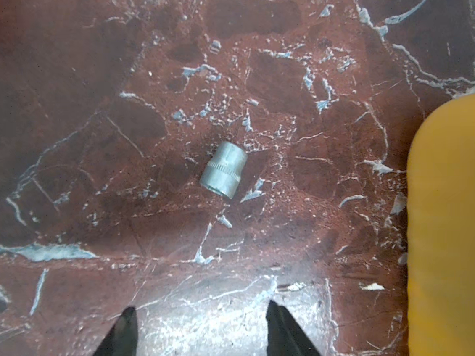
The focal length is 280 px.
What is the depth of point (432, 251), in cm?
14.5
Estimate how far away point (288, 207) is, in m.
0.158
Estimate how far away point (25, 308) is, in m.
0.136
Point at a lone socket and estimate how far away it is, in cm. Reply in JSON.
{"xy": [223, 169], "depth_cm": 13.5}
